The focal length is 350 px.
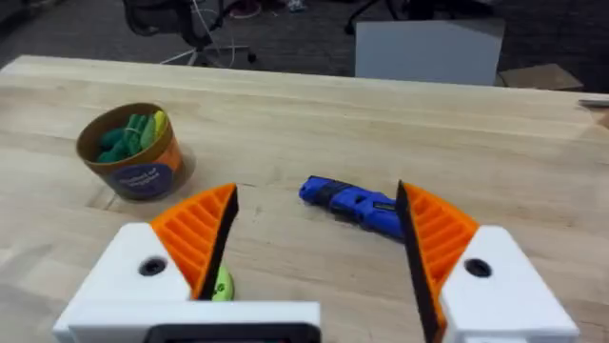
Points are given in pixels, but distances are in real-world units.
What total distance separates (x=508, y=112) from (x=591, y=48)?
6.417ft

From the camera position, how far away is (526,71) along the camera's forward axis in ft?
5.640

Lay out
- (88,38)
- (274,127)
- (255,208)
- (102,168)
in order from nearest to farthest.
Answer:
(102,168) → (255,208) → (274,127) → (88,38)

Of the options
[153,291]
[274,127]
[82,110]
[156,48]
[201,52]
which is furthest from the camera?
[156,48]

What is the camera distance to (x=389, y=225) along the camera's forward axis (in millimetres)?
512

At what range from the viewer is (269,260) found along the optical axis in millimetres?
534

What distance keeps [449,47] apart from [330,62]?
854mm

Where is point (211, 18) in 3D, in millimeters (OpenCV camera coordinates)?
(-761, -1164, 2734)

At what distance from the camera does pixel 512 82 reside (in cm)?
167.6

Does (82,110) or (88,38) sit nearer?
(82,110)

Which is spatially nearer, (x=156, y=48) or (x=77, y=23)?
(x=156, y=48)

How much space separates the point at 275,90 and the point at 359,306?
486 mm

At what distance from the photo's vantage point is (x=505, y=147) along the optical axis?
61.5cm

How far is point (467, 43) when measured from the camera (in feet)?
5.032

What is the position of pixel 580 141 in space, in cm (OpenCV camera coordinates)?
(47.5, -4.4, 60.6)

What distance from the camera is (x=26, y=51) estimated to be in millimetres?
2780

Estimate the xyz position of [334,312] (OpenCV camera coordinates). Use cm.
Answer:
(3.6, 20.1, 48.1)

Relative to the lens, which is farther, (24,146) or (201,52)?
(201,52)

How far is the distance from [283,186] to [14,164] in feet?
1.871

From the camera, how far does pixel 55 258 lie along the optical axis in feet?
1.884

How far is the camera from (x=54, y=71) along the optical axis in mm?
900

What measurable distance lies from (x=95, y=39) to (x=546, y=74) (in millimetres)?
3123

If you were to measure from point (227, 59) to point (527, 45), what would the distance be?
1.881 metres
